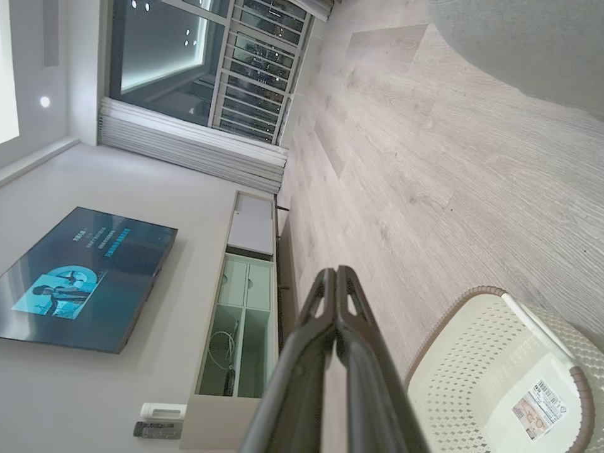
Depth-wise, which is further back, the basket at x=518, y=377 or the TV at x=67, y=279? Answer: The TV, by depth.
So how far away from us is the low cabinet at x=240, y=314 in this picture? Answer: Depth: 1.76 m.
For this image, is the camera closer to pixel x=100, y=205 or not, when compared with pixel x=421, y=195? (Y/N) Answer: N
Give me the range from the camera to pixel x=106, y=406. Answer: Pixel x=106, y=406 sits about 1.52 m away.
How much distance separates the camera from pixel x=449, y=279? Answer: Looks like 0.71 m.
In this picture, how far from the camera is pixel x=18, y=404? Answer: The depth is 1.43 m.
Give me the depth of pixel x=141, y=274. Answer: That's 2.19 m.
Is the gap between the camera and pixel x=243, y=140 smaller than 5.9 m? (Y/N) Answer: Y
